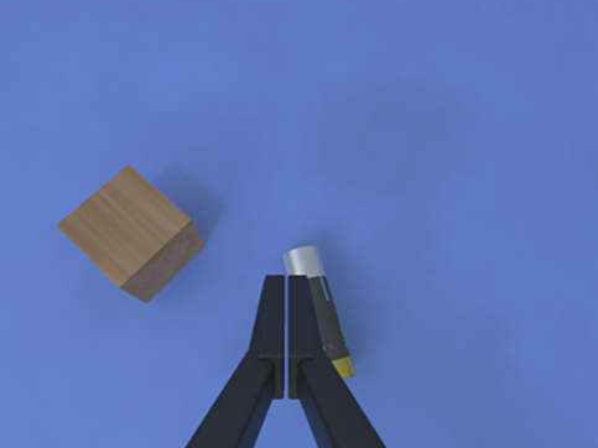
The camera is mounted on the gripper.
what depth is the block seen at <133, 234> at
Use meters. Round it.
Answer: approximately 0.14 meters
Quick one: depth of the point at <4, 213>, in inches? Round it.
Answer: approximately 7 inches
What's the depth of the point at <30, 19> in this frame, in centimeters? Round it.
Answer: approximately 21 centimeters
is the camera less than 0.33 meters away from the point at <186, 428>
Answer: yes
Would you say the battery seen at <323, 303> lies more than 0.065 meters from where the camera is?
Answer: yes
